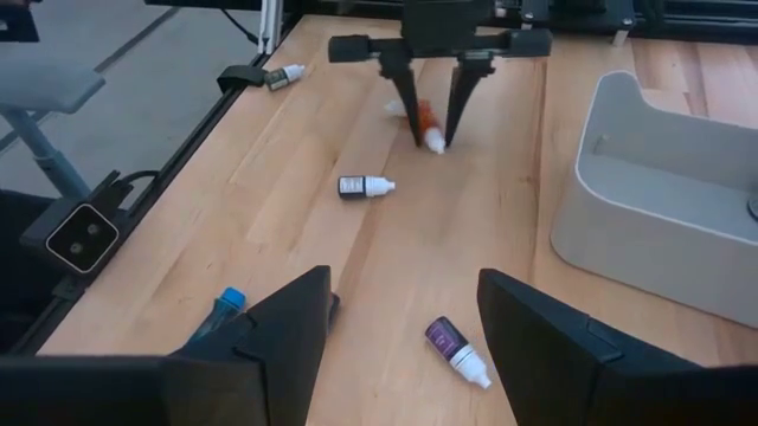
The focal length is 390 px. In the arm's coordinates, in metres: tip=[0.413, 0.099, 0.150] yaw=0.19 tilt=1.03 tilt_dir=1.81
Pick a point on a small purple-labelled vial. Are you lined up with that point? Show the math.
Small purple-labelled vial: pixel (451, 344)
Where the gripper would land if it went straight down: (414, 408)
Error right in the picture ~ 0.026 m
Error up in the picture ~ 0.033 m
Picture right, in the arm's axes = (cos(yaw), sin(yaw)) = (cos(0.19), sin(0.19)) = (0.982, 0.189)
Picture up, in the arm's axes = (-sin(yaw), cos(yaw)) = (-0.189, 0.982)
Move = error right * picture right + error up * picture up = 0.026 * (0.982, 0.189) + 0.033 * (-0.189, 0.982) = (0.019, 0.037) m
Goal = tip + move = (0.413, 0.099) + (0.019, 0.037) = (0.432, 0.136) m
Distance to move = sqrt(0.019**2 + 0.037**2) = 0.042 m
Lined up (within 0.02 m)? 0.042 >= 0.02, so no
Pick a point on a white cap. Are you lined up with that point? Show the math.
White cap: pixel (380, 185)
Where the gripper would land if it went straight down: (414, 408)
Error right in the picture ~ -0.019 m
Error up in the picture ~ 0.172 m
Picture right, in the arm's axes = (cos(yaw), sin(yaw)) = (cos(0.19), sin(0.19)) = (0.982, 0.189)
Picture up, in the arm's axes = (-sin(yaw), cos(yaw)) = (-0.189, 0.982)
Move = error right * picture right + error up * picture up = -0.019 * (0.982, 0.189) + 0.172 * (-0.189, 0.982) = (-0.051, 0.165) m
Goal = tip + move = (0.413, 0.099) + (-0.051, 0.165) = (0.362, 0.264) m
Distance to move = sqrt((-0.051)**2 + 0.165**2) = 0.173 m
Lined up (within 0.02 m)? 0.173 >= 0.02, so no
